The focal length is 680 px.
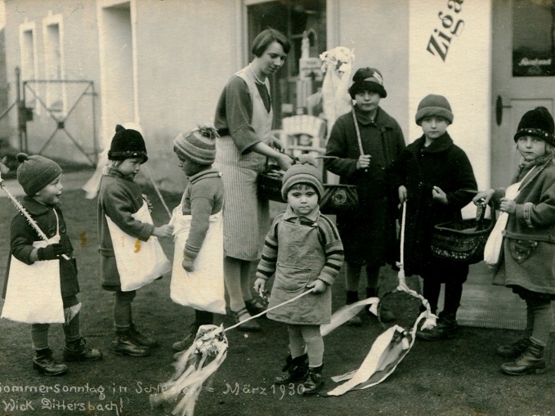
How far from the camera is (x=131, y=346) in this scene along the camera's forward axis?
4.23 metres

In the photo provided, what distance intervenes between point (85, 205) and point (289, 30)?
3486 mm

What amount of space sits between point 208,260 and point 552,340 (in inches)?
88.4

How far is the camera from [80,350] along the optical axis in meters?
4.12

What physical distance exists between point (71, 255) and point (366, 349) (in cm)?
191

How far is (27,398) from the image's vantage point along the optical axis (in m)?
3.58

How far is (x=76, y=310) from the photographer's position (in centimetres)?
403

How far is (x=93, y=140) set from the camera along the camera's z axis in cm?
1207

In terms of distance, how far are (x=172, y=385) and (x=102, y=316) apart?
6.10ft

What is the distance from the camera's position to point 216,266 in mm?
4111

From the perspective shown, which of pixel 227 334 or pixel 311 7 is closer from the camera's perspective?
pixel 227 334

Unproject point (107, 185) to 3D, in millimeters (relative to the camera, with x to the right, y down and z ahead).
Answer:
(-1034, -134, 4088)

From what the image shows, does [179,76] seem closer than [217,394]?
No

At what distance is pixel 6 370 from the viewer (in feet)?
13.0

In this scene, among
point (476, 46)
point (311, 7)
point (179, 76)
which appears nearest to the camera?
point (476, 46)

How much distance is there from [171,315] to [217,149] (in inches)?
52.3

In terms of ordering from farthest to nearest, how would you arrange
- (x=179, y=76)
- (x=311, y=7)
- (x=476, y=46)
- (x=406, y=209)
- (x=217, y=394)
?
1. (x=179, y=76)
2. (x=311, y=7)
3. (x=476, y=46)
4. (x=406, y=209)
5. (x=217, y=394)

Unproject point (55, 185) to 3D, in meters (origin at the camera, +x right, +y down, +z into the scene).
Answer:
(-1.30, -0.13, 3.94)

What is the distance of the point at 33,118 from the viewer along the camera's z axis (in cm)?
1281

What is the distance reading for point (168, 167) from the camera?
9404mm

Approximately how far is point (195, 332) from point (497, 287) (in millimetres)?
2615

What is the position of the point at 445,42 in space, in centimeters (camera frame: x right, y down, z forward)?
(151, -148, 610)

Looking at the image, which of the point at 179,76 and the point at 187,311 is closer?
the point at 187,311
